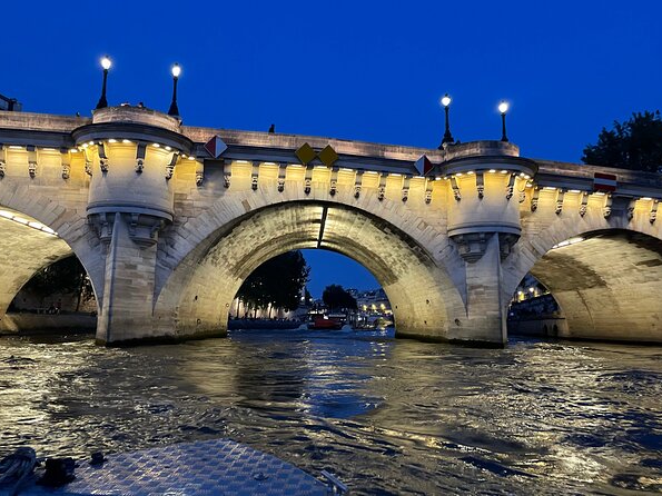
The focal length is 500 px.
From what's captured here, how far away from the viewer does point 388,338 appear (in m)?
35.7

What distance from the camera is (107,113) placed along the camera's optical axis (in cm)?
1961

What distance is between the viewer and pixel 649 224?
26.6m

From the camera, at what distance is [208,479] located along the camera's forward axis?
3.23m

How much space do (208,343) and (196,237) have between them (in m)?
6.13

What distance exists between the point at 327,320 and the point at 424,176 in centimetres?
4688

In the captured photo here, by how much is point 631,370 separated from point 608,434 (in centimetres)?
1016

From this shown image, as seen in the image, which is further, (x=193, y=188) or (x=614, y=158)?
(x=614, y=158)

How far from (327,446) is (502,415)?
3271mm

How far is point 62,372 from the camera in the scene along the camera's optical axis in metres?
11.3

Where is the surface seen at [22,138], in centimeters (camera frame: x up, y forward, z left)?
(447, 1991, 1255)

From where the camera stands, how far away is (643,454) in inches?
207

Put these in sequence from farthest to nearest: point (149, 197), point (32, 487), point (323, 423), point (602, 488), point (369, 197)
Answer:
point (369, 197) > point (149, 197) > point (323, 423) > point (602, 488) > point (32, 487)

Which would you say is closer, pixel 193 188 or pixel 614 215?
pixel 193 188

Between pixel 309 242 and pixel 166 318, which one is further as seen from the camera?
pixel 309 242

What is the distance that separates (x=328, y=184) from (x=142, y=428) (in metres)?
17.7

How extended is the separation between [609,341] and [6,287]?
40.1 m

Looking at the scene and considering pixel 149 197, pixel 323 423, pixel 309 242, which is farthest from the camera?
pixel 309 242

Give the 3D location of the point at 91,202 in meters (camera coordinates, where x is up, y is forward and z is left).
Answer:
(1.79, 19.47, 9.50)

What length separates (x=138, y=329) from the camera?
19241 millimetres

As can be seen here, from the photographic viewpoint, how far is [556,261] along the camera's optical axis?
32.4 meters

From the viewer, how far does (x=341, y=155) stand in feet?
72.9

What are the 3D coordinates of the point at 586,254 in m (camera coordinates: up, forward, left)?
(-0.37, 30.32, -15.41)
